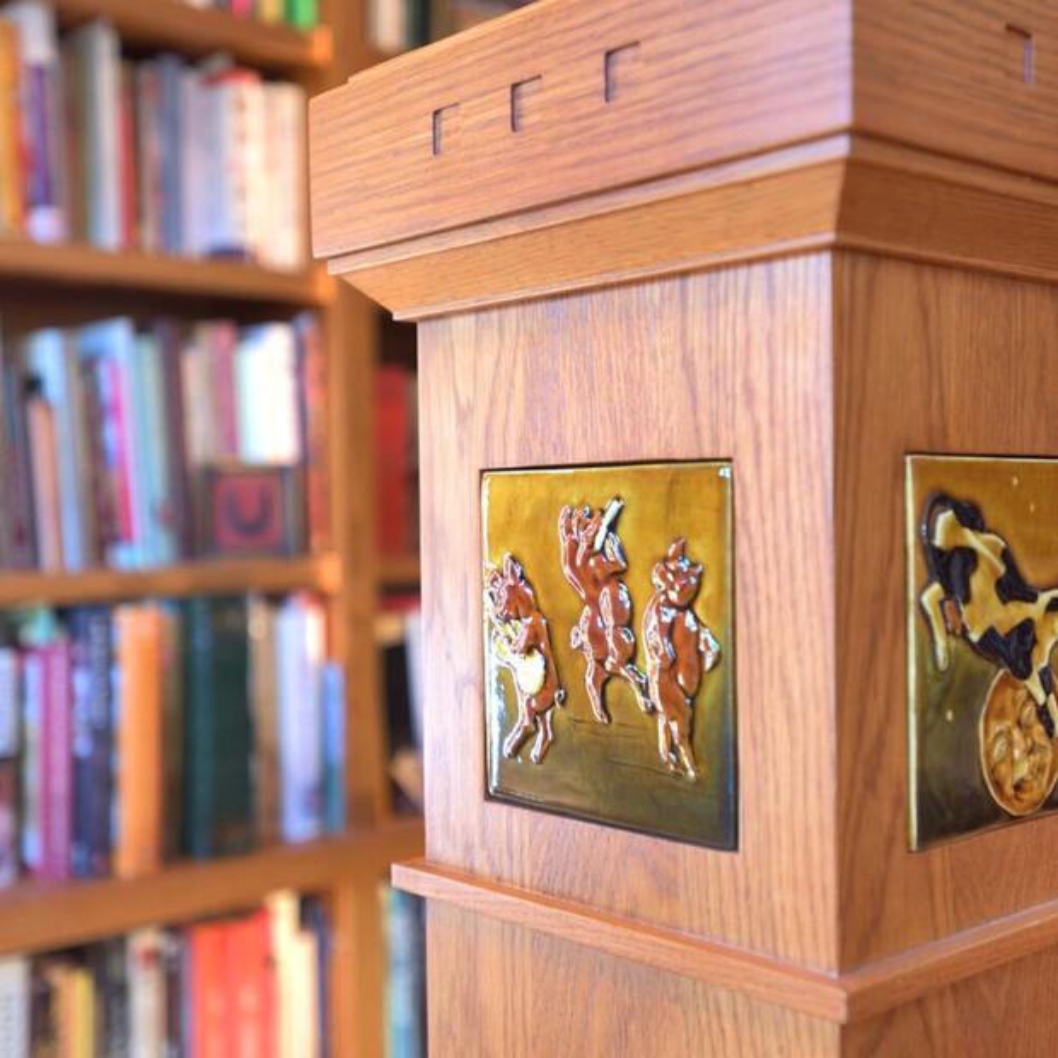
Give me the width of the book near (139, 738), please.

4 centimeters

Okay, and how long is the white book near (301, 717)?

23 centimeters

Do you know how wide the blue book near (91, 739) is?

3 centimeters

How long is the blue book near (91, 739)?

24 centimeters

longest dimension the red book near (57, 765)

21 centimeters

Determine whether the red book near (57, 765) is narrower than 1 centimeter.

no

